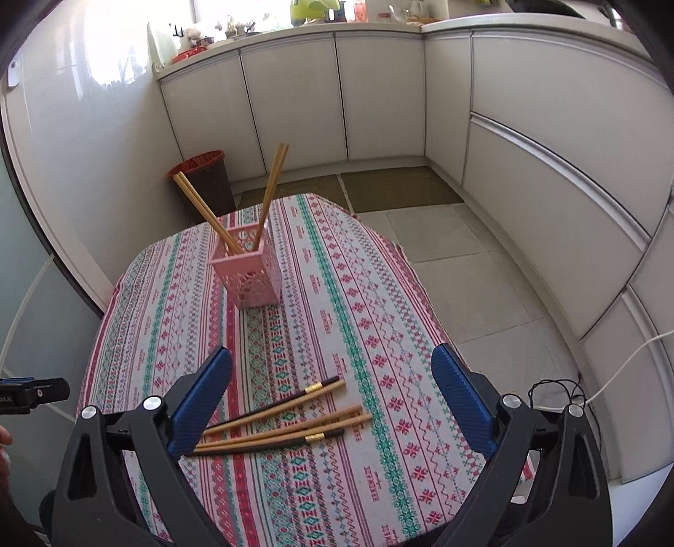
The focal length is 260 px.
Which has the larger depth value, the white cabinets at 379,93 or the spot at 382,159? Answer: the spot at 382,159
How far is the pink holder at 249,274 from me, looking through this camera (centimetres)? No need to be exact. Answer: 33 centimetres
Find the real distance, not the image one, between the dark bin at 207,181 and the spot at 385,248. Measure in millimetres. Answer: 809 millimetres
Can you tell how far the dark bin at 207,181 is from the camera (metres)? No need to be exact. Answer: 0.89 metres
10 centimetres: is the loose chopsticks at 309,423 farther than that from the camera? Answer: yes
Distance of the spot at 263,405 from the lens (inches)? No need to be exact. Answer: 11 inches
